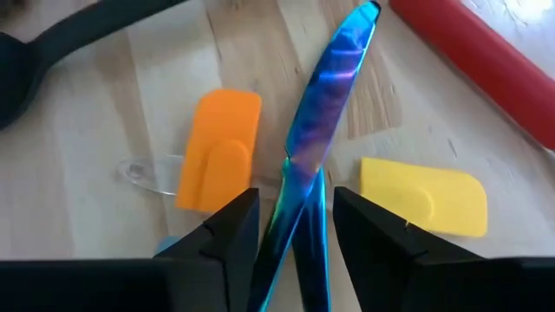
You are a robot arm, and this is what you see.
Q1. Is the thin blue sticks at (325,95) less than 8 cm out from the lens?
A1. No

Q2. What's the depth to point (136,123)? Use centimetres.
A2. ~14.1 cm

Q3. Guess how far point (124,162) is from the lens. Use centimetres.
A3. ~13.7 cm

